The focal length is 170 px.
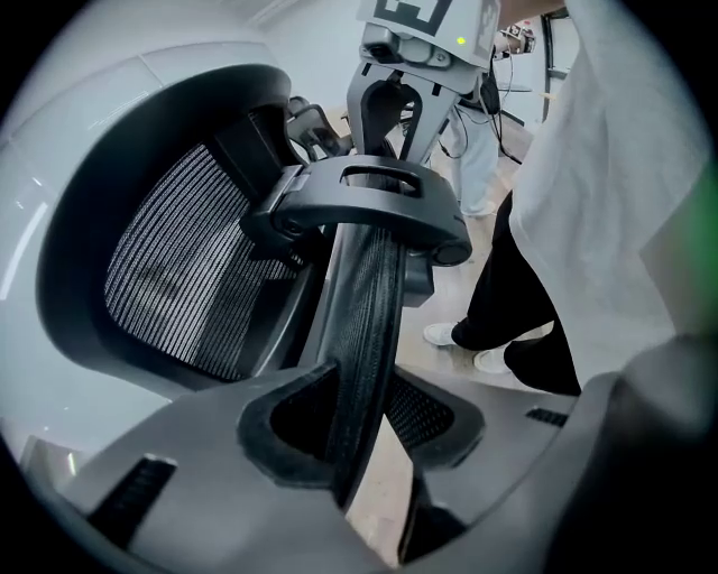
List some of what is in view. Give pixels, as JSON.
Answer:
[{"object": "curved headrest", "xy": [365, 204]}]

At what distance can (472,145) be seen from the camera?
2.036 ft

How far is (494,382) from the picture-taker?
55.5 centimetres

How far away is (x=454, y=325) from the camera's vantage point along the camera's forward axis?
2.329 ft

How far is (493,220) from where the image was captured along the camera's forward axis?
91.3 centimetres

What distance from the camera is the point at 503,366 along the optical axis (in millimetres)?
576

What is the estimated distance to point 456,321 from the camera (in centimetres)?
76.3
